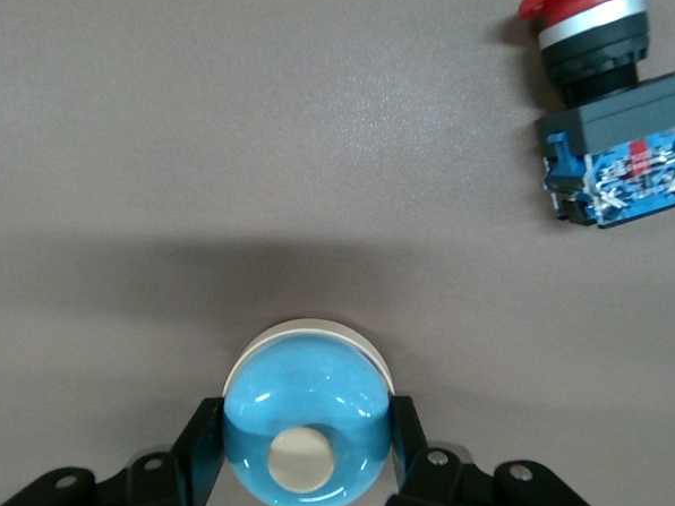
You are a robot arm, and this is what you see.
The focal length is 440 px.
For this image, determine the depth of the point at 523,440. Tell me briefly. 7.0 in.
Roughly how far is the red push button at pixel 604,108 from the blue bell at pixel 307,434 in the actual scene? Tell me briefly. Just about 5.2 in.
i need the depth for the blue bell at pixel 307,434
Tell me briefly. Roughly 4.9 in.
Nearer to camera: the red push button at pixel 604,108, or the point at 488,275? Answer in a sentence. The red push button at pixel 604,108 is closer to the camera.
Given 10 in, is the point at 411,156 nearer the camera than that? yes
